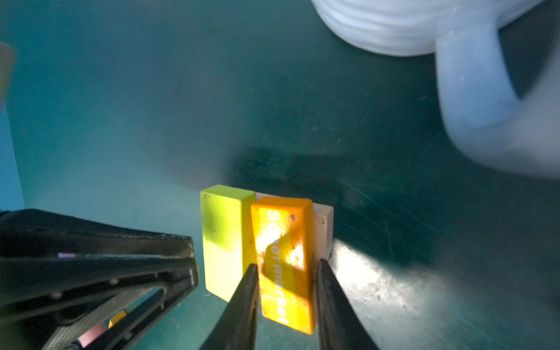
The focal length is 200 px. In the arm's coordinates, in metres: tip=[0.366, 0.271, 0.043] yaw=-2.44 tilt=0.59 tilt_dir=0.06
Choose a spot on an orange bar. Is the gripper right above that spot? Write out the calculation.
Orange bar: pixel (283, 242)
Spot straight below the gripper: (279, 272)
Offset right in the image ≈ 0.003 m
Offset up in the image ≈ 0.016 m
Image right, in the arm's axes = (cos(yaw), sin(yaw)) = (cos(-2.44), sin(-2.44)) = (-0.764, -0.645)
Image up, in the arm's axes = (-sin(yaw), cos(yaw)) = (0.645, -0.764)
Move = offset right * image right + offset up * image up = 0.003 * (-0.764, -0.645) + 0.016 * (0.645, -0.764) = (0.008, -0.014) m
Goal = tip + move = (0.366, 0.271) + (0.008, -0.014) = (0.374, 0.257) m
Length of the move = sqrt(0.008^2 + (-0.014)^2) = 0.016 m
Lined up (within 0.02 m)? 0.016 < 0.02, so yes
